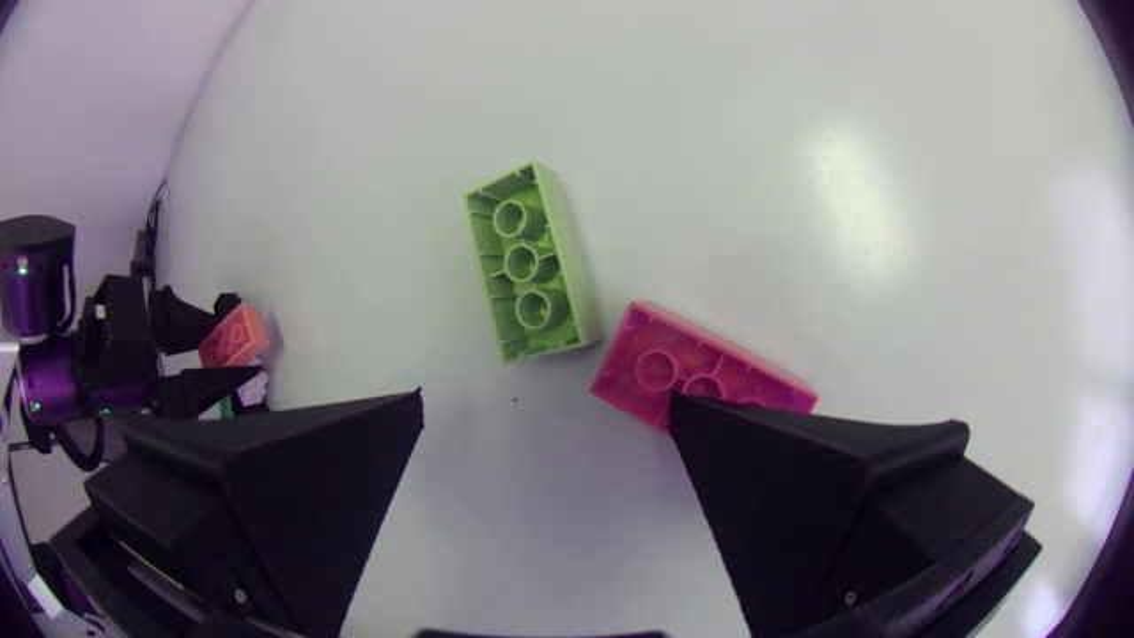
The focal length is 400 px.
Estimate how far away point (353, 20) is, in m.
0.214
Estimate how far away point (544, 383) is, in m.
0.155
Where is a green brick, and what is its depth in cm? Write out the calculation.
Pixel: (534, 275)
Endpoints: (507, 174), (553, 352)
Span in the image = sqrt((553 - 507)^2 + (352 - 174)^2) = 184 px
Physical span: about 6.4 cm
Distance = focal length * physical span / span in the image = 400 * 6.4 / 184 = 13.9 cm
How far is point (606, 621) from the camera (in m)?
0.145
